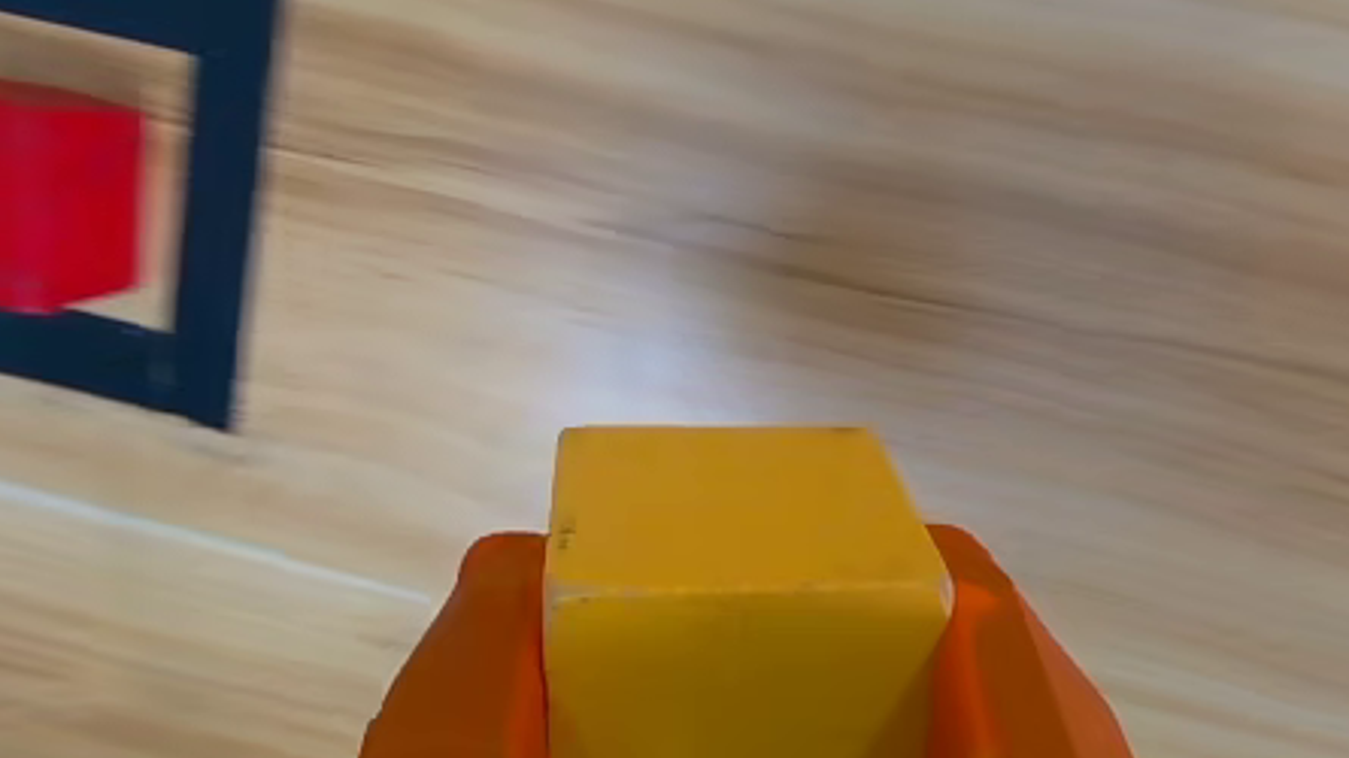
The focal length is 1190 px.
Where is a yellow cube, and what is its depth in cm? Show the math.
Location: (744, 580)
Edge pixels: (547, 644), (935, 644)
Span in the image = 935 − 547 = 388 px
Physical span ≈ 3.9 cm
Distance = focal length × physical span / span in the image = 1190 × 3.9 / 388 = 12.0 cm
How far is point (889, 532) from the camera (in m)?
0.127
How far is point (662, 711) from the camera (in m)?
0.122
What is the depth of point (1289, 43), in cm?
22.4
